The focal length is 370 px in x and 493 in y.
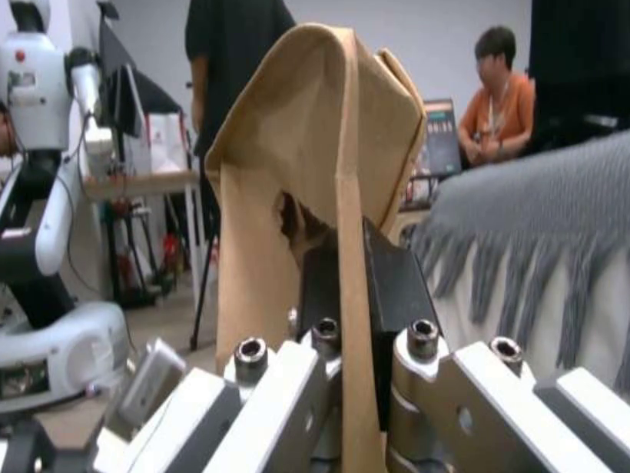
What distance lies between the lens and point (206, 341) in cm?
173.6

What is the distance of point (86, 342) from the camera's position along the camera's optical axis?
127.4 cm

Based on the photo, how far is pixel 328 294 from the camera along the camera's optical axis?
117 millimetres

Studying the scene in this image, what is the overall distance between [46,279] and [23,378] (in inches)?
9.72

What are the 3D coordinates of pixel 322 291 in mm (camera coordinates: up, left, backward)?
(-13, -2, -118)

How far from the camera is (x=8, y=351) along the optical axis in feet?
3.98

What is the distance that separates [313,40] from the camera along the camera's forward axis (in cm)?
14.3

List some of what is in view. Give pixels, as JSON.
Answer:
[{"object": "bag", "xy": [313, 151]}]

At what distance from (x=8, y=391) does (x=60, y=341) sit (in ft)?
0.67

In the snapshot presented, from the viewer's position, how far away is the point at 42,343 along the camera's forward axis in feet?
4.01

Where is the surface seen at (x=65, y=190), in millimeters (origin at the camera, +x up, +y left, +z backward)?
(124, 892, -1342)

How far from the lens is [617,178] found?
311 mm

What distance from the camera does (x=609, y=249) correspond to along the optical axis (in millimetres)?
307
